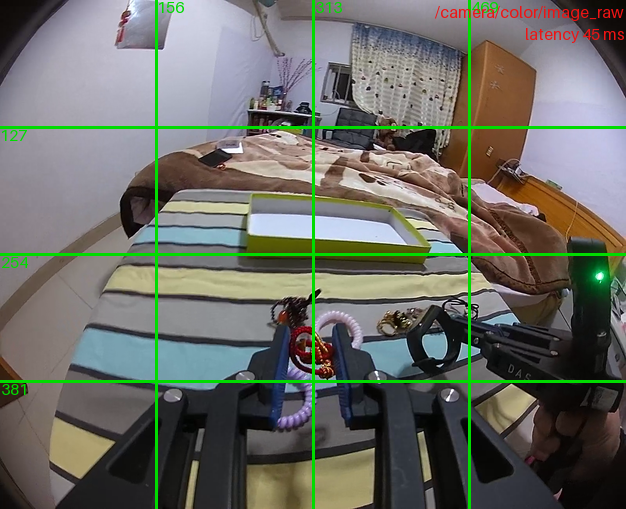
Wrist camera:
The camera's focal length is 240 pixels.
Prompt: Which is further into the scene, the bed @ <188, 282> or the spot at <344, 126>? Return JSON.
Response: {"result": "spot at <344, 126>"}

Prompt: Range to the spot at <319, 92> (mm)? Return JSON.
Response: {"result_mm": 2284}

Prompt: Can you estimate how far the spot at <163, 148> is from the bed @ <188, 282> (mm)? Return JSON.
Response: {"result_mm": 1700}

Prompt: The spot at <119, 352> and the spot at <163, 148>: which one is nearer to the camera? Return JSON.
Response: {"result": "spot at <119, 352>"}

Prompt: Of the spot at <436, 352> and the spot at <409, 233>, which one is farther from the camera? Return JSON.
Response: {"result": "spot at <409, 233>"}

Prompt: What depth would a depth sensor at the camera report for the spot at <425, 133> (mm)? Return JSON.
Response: {"result_mm": 2126}

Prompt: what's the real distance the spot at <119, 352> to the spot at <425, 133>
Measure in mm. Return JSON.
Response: {"result_mm": 2905}

